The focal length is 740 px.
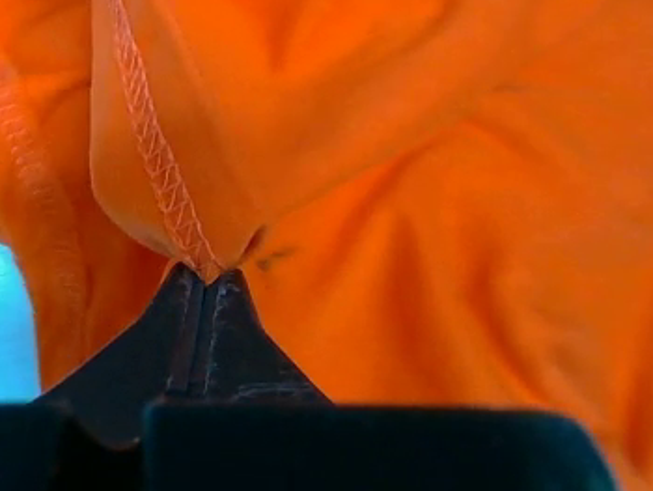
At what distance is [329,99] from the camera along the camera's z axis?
0.696 feet

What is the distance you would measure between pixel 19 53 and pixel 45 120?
0.072 feet

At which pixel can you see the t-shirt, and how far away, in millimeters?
[437,83], 225 millimeters

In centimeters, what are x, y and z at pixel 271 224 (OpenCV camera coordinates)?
(-1.7, -0.6, 21.8)

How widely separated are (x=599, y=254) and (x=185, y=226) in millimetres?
161

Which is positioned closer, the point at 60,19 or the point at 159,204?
the point at 159,204

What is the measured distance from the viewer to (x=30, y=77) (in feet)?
0.68

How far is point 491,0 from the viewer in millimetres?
233

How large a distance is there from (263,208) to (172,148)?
37mm

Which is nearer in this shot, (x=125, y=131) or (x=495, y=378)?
(x=125, y=131)

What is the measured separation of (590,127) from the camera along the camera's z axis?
0.27m

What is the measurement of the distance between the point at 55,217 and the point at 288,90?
3.11 inches

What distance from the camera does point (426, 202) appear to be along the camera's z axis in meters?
0.24

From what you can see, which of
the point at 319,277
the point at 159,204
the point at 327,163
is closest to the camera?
the point at 159,204

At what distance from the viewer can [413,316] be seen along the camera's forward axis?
0.785 feet

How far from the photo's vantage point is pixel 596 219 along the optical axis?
26.7 cm

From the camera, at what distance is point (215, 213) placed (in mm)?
171

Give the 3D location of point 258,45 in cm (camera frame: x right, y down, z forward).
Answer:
(-2.0, -5.9, 21.1)
